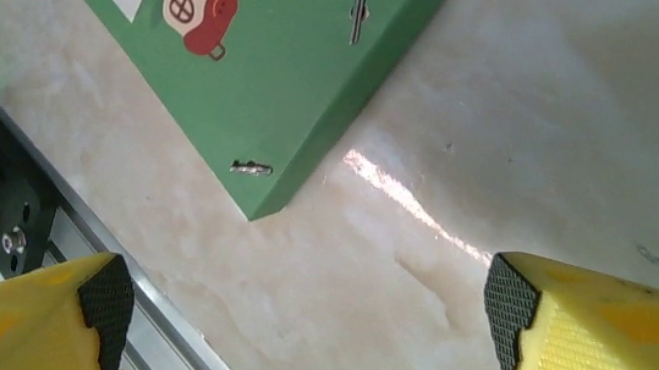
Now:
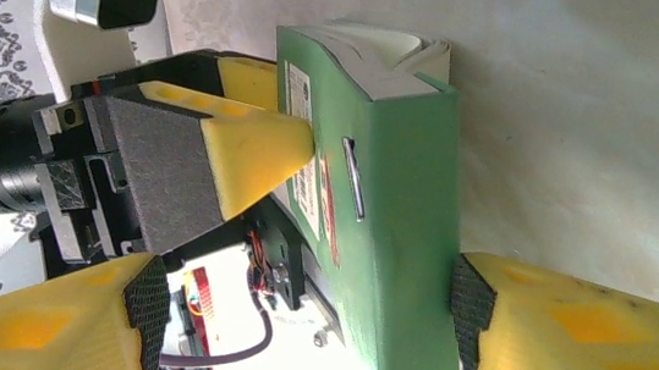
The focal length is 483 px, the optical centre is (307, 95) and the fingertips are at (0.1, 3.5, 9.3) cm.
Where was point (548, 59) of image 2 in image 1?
[527, 81]
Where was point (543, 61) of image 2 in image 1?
[521, 82]
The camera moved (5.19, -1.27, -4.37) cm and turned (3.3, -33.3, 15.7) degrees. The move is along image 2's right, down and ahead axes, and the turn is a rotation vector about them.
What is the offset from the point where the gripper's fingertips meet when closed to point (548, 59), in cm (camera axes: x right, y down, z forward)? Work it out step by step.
Match in image 1: (527, 81)
Lens distortion: small
With the camera's turn undone = (527, 81) rotated by (-3.3, 33.3, -15.7) degrees = (1042, -47)
Disparity in x = 1042 - 548 = 494 px
Pixels from centre = 1042 - 307 = 735 px
Depth = (focal length * move right - pixels from centre * move ahead) / disparity = (483 * 5.19 - 735 * (-4.37)) / 494 = (2506.77 - (-3211.95)) / 494 = 5718.72 / 494 = 11.6 cm
Right of the camera = (x - centre x) * depth / focal length = (548 - 307) * 11.6 / 483 = 5.8 cm
Down from the camera = (y - centre y) * depth / focal length = (59 - 95) * 11.6 / 483 = -0.9 cm
From the fingertips = (right, down, depth) - fingertips = (5.8, -0.9, 11.6) - (0.1, 3.5, 9.3) = (5.7, -4.4, 2.3) cm
Between the fingers? no
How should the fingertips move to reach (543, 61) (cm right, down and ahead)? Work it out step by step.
Match in image 1: (521, 82)
Lens distortion: small
With the camera's turn undone = (521, 82) rotated by (-3.3, 33.3, -15.7) degrees = (1027, -41)
Disparity in x = 1027 - 543 = 484 px
Pixels from centre = 1027 - 307 = 720 px
Depth = (focal length * move right - pixels from centre * move ahead) / disparity = (483 * 5.19 - 720 * (-4.37)) / 484 = (2506.77 - (-3146.4)) / 484 = 5653.17 / 484 = 11.7 cm
Right of the camera = (x - centre x) * depth / focal length = (543 - 307) * 11.7 / 483 = 5.7 cm
Down from the camera = (y - centre y) * depth / focal length = (61 - 95) * 11.7 / 483 = -0.8 cm
From the fingertips = (right, down, depth) - fingertips = (5.7, -0.8, 11.7) - (0.1, 3.5, 9.3) = (5.6, -4.3, 2.4) cm
Between the fingers? no
